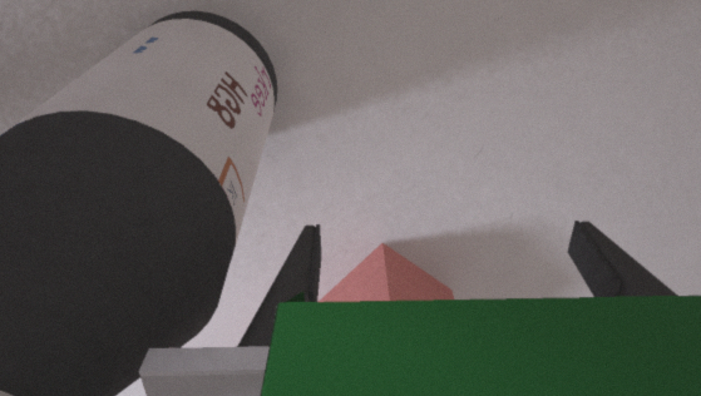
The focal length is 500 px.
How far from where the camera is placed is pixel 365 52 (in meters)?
0.21

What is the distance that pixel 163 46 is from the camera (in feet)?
0.53

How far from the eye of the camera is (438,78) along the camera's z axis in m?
0.22

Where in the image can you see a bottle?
(73, 253)

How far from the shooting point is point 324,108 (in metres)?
0.23

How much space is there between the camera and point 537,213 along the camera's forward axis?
26.4cm

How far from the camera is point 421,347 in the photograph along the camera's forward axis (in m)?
0.07

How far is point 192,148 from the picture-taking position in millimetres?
123
